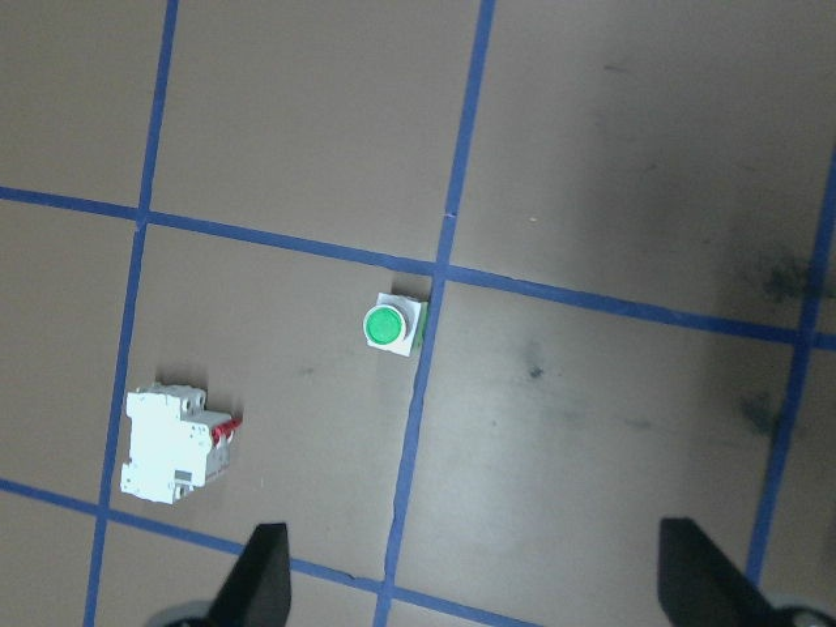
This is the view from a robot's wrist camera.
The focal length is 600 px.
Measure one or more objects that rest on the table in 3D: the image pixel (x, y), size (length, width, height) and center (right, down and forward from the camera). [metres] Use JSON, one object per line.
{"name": "white block with green button", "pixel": [396, 323], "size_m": [0.037, 0.030, 0.062], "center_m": [-0.013, 0.007, 0.402]}
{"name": "white plastic block", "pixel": [178, 447], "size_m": [0.079, 0.072, 0.038], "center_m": [-0.173, 0.094, 0.448]}

